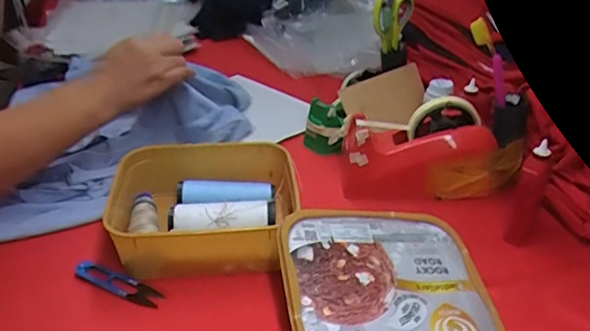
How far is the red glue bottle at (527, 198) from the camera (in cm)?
56.2
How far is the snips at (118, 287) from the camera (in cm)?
51.3
